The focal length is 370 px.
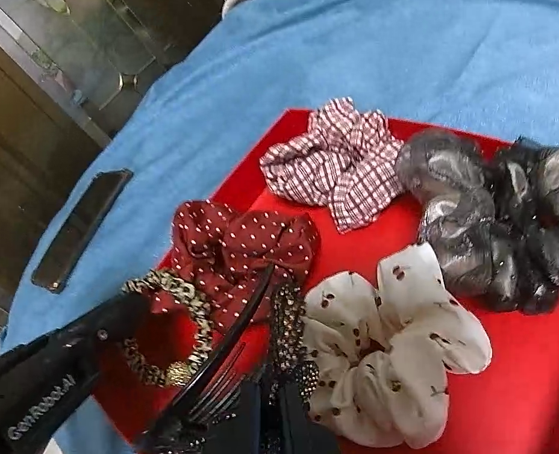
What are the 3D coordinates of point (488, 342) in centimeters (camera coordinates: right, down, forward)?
(7.3, 3.6, 10.8)

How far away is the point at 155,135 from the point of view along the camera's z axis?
1.401 feet

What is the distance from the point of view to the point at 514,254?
129mm

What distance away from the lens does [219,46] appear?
53.6 centimetres

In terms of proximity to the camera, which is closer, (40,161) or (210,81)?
(210,81)

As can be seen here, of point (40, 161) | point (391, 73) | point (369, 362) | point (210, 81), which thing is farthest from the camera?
point (40, 161)

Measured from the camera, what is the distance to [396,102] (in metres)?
0.286

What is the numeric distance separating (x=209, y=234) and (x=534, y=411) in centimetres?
18.7

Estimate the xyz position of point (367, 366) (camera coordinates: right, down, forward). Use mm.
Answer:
(34, 52, 129)

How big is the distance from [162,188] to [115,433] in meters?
0.225

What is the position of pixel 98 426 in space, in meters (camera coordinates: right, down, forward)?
(-0.127, 0.134, 0.206)

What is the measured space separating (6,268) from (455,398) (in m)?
0.910

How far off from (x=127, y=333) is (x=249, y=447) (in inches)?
4.37

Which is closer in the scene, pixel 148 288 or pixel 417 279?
pixel 417 279

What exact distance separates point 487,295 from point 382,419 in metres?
0.069

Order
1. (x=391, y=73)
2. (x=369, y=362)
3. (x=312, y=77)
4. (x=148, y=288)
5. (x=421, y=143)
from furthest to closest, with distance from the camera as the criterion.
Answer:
(x=312, y=77) → (x=391, y=73) → (x=148, y=288) → (x=421, y=143) → (x=369, y=362)

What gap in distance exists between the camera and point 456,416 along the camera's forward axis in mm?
129

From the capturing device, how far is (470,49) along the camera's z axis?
30.1 cm

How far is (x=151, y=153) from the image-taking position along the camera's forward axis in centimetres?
40.1

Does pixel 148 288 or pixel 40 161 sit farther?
pixel 40 161

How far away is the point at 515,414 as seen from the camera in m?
0.118

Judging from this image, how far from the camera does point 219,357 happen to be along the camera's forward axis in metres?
0.126

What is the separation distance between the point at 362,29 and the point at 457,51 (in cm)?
13.2
